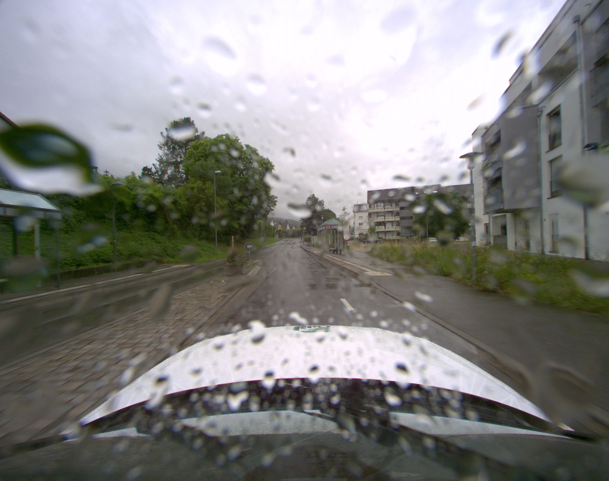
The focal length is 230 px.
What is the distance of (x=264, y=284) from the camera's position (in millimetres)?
8179

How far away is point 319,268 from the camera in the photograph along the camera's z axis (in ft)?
38.6

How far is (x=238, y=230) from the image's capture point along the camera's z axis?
31.8 m

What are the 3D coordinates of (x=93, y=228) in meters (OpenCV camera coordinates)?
(-12.20, -0.58, 12.89)

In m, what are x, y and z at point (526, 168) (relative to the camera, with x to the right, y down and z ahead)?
(14.74, -4.69, 15.42)

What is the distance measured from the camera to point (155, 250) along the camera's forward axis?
15.2m

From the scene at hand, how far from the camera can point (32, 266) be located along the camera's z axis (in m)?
8.74

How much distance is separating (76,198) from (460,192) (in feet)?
236

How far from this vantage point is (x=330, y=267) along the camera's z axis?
1223 cm

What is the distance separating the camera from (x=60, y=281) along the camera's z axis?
9.18 meters

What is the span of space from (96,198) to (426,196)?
59.2m

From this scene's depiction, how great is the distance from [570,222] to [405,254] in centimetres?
936

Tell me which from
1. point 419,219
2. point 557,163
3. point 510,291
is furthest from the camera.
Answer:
point 419,219

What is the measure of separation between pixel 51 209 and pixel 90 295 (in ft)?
9.73

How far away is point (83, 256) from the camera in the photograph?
34.8 feet

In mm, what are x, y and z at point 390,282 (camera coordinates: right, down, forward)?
(2635, 1378, 7387)

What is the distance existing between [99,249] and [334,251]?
52.4 feet

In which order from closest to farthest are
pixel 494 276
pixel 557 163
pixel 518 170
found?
1. pixel 494 276
2. pixel 557 163
3. pixel 518 170

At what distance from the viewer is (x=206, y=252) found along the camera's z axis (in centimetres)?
1942

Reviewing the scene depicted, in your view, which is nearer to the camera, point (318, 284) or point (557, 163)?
point (318, 284)

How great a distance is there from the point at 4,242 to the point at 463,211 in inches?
2514

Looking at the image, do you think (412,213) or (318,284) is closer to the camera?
(318,284)
